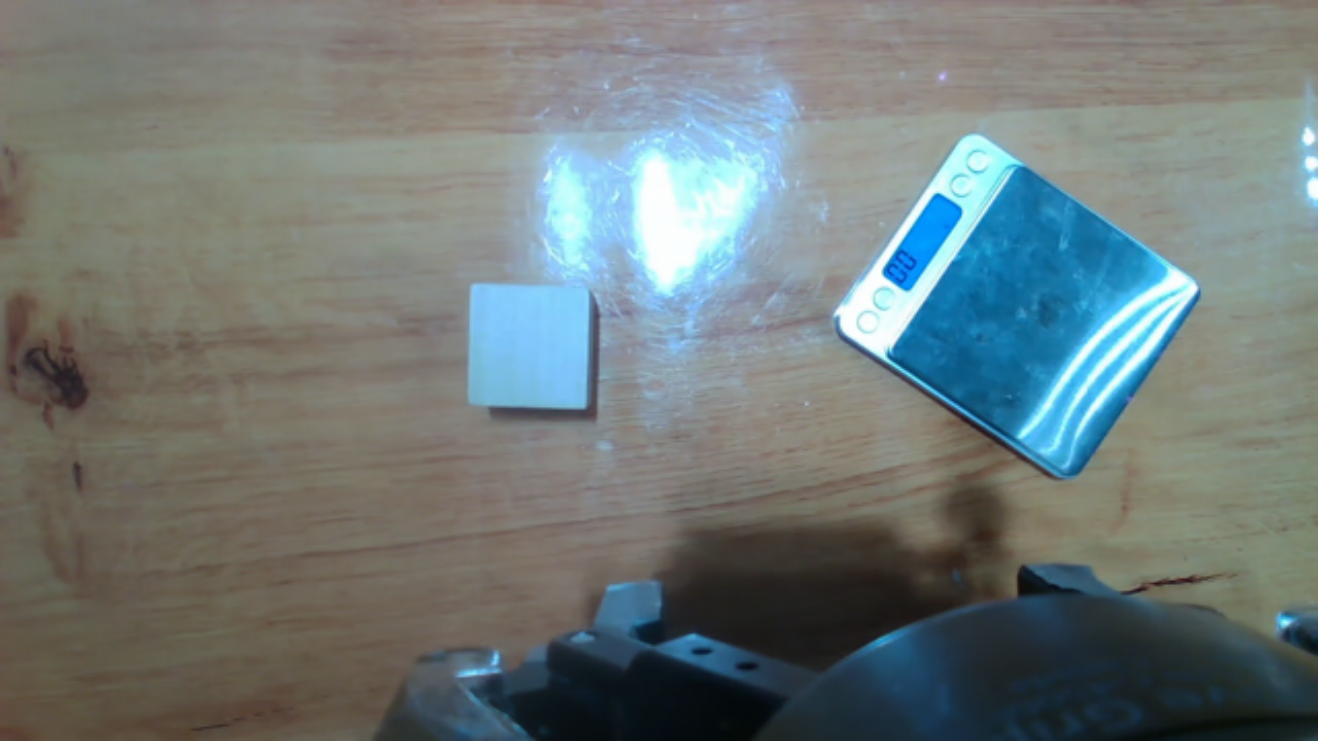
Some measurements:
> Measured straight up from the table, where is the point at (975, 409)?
About 1.5 centimetres
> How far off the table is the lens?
About 42.6 centimetres
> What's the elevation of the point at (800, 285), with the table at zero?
About 0.0 centimetres
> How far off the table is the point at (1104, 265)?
About 1.5 centimetres
